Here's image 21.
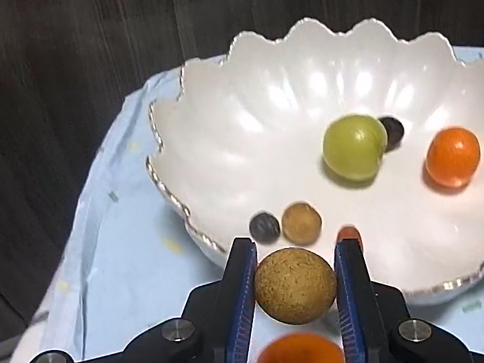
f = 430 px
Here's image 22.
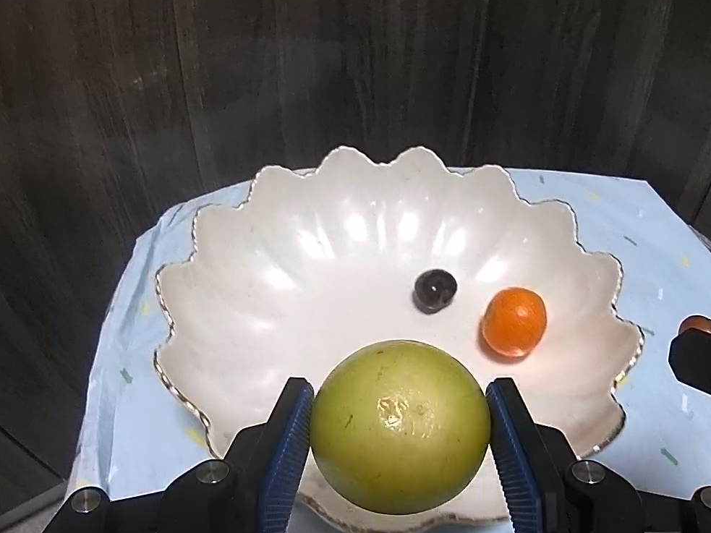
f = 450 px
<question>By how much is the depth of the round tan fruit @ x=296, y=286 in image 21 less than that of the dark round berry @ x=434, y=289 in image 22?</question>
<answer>19.9 centimetres.</answer>
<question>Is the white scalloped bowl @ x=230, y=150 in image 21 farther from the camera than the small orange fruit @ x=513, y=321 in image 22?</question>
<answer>Yes.</answer>
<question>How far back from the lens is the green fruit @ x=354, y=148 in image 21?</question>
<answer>~29.2 centimetres.</answer>
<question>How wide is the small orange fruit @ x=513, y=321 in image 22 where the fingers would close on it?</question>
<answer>~3.9 centimetres.</answer>
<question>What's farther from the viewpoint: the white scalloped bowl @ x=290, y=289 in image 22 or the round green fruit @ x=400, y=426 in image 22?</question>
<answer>The white scalloped bowl.</answer>
